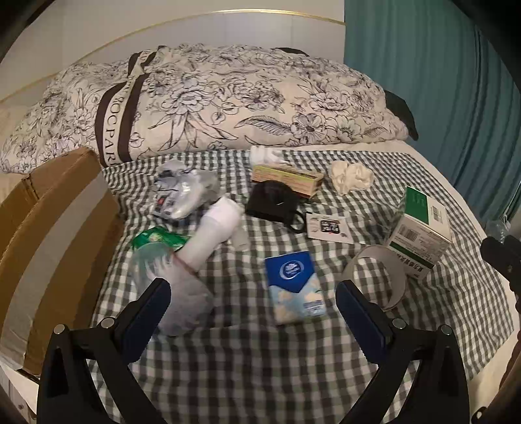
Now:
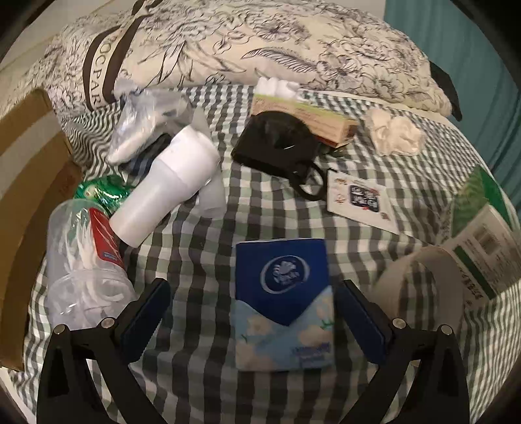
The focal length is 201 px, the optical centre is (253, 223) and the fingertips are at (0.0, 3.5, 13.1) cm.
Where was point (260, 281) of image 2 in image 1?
[280, 274]
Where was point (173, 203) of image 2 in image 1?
[217, 243]
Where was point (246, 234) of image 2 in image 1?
[264, 256]
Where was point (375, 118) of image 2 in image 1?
[335, 170]
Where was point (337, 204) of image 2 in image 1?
[313, 232]
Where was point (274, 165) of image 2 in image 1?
[273, 214]
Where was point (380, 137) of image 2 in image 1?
[340, 182]
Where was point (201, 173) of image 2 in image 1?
[234, 224]
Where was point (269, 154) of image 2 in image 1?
[270, 207]
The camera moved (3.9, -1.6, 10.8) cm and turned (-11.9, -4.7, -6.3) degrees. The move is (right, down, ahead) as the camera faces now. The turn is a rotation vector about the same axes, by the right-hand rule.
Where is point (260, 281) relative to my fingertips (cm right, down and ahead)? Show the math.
Same point in image 1: (280, 274)
Lens distortion: small
Without the rotation = (280, 274) rotated by (11.9, 4.7, 6.3) degrees = (292, 235)
Shift in y = 235 - 281 = -46 px
Pixels from centre = 235 - 223 = 12 px
Depth = (focal length × move down - pixels from centre × move ahead) / shift = (201 × (-1.6) - 12 × 10.8) / (-46) = (-321.6 - 129.6) / (-46) = -451.2 / (-46) = 9.8 cm
Right of the camera = (x - centre x) × depth / focal length = (260 - 253) × 9.8 / 201 = 0.3 cm
Down from the camera = (y - centre y) × depth / focal length = (281 - 223) × 9.8 / 201 = 2.8 cm
Offset = (right, down, depth) - fingertips = (0.3, 2.8, 9.8) - (0.0, 3.5, 13.1) = (0.3, -0.7, -3.3) cm
If I closed now, would that point be between the fingertips? maybe
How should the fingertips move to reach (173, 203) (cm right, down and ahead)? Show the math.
Same point in image 1: (217, 243)
Lens distortion: too large to triangulate
Estimated depth ≈ 14.2 cm
Right of the camera ≈ -6.0 cm
Down from the camera ≈ -1.5 cm
Offset = (right, down, depth) - fingertips = (-6.0, -1.5, 14.2) - (0.0, 3.5, 13.1) = (-6.0, -5.0, 1.1) cm
If I closed now, would that point be between the fingertips? no
